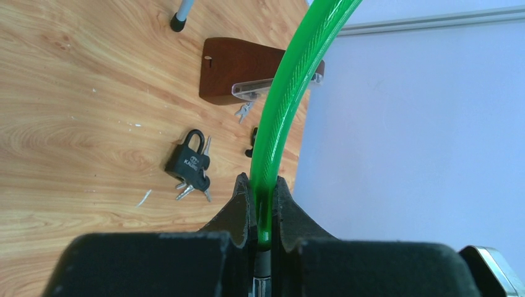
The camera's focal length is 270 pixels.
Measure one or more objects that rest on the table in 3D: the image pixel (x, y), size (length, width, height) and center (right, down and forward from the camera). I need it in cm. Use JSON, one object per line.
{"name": "black padlock", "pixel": [185, 164], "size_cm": [7.9, 7.7, 2.7], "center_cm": [-11.8, 1.8, 44.5]}

